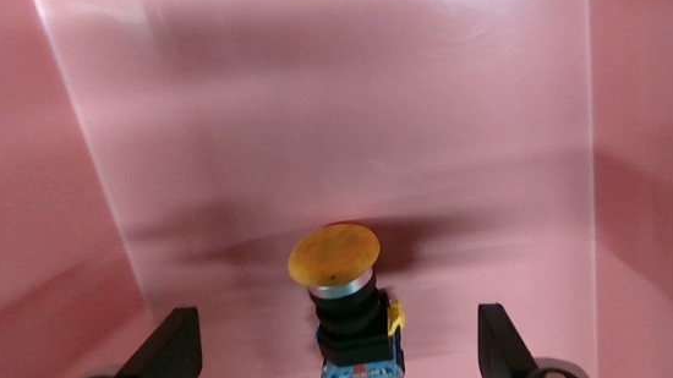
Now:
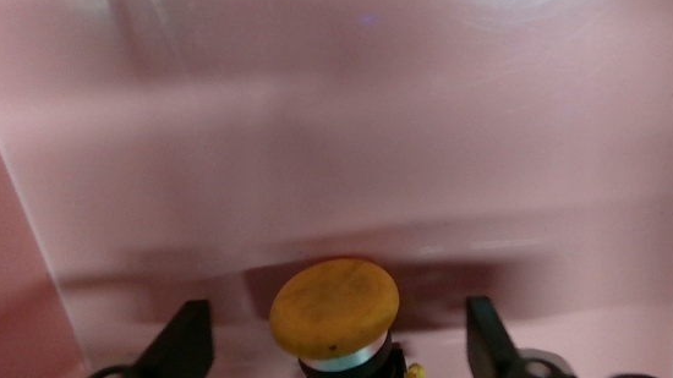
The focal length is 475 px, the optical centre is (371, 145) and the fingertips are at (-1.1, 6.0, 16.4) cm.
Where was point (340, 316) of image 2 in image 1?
[338, 258]
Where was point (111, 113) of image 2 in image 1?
[160, 104]
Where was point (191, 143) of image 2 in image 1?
[218, 126]
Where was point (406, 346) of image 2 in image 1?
[389, 291]
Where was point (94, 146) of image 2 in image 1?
[149, 129]
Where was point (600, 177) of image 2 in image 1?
[529, 142]
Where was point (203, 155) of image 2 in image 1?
[228, 135]
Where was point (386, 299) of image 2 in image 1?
[370, 246]
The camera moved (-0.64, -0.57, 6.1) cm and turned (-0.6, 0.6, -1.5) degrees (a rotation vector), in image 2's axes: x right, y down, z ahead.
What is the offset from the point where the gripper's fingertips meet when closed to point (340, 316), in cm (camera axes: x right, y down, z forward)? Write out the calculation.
In image 1: (338, 258)
Lens distortion: small
Without the rotation = (338, 258) rotated by (0.6, -0.6, 1.5) degrees = (330, 252)
Disparity in y = 252 - 316 = -64 px
Pixels from centre = 252 - 145 = 107 px
Depth = (focal length × move down - pixels from centre × move ahead) / disparity = (475 × (-0.57) - 107 × 6.1) / (-64) = (-270.75 - 652.7) / (-64) = -923.45 / (-64) = 14.4 cm
Right of the camera = (x - centre x) × depth / focal length = (340 - 371) × 14.4 / 475 = -0.9 cm
Down from the camera = (y - centre y) × depth / focal length = (316 - 145) × 14.4 / 475 = 5.2 cm
Offset = (right, down, depth) - fingertips = (-0.9, 5.2, 14.4) - (-1.1, 6.0, 16.4) = (0.2, -0.8, -2.0) cm
Would closing now pinch that exact spot? yes
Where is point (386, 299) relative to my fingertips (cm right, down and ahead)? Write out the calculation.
In image 1: (370, 246)
Lens distortion: small
Without the rotation = (370, 246) rotated by (0.6, -0.6, 1.5) degrees = (362, 241)
Disparity in y = 241 - 299 = -58 px
Pixels from centre = 241 - 145 = 96 px
Depth = (focal length × move down - pixels from centre × move ahead) / disparity = (475 × (-0.57) - 96 × 6.1) / (-58) = (-270.75 - 585.6) / (-58) = -856.35 / (-58) = 14.8 cm
Right of the camera = (x - centre x) × depth / focal length = (386 - 371) × 14.8 / 475 = 0.5 cm
Down from the camera = (y - centre y) × depth / focal length = (299 - 145) × 14.8 / 475 = 4.8 cm
Offset = (right, down, depth) - fingertips = (0.5, 4.8, 14.8) - (-1.1, 6.0, 16.4) = (1.6, -1.2, -1.6) cm
Would closing now pinch that exact spot? maybe
